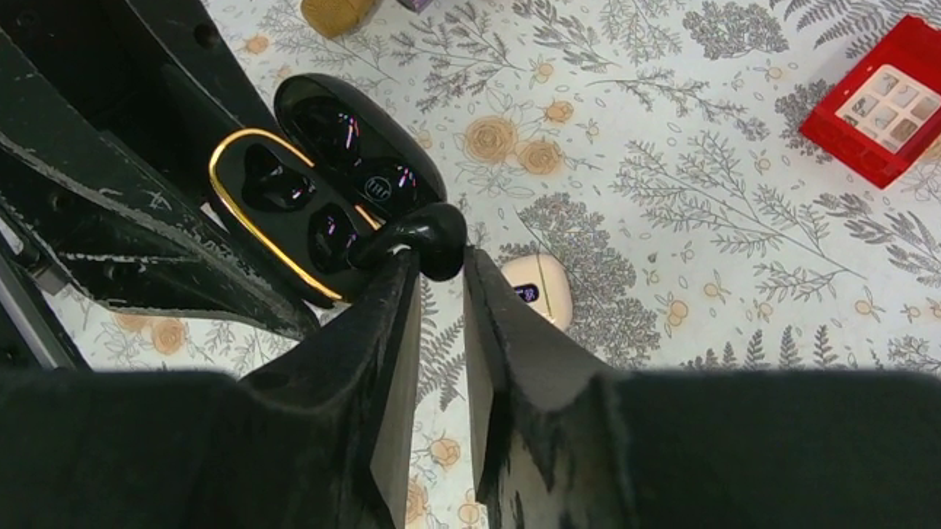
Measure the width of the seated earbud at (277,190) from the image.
approximately 17 mm
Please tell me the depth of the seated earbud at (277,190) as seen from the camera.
approximately 155 mm
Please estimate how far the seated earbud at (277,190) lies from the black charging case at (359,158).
approximately 22 mm
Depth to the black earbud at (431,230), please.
approximately 148 mm
